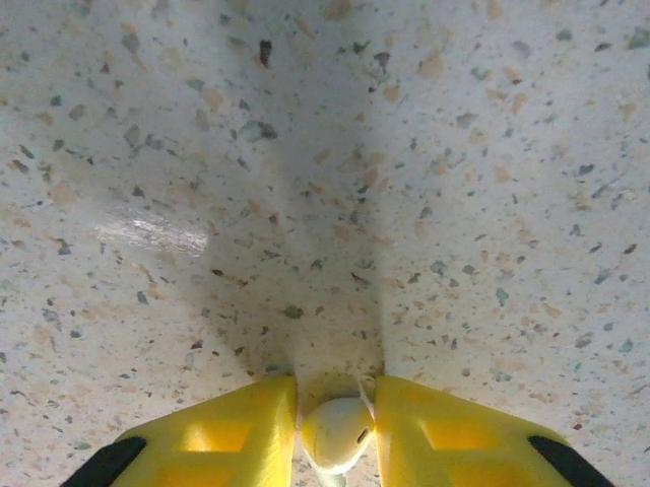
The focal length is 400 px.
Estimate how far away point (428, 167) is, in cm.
6.8
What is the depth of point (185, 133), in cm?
6.6
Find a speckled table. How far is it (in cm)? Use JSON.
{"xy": [325, 152], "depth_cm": 6.7}
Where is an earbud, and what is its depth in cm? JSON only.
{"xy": [338, 431], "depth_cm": 8.7}
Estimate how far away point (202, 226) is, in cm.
7.3
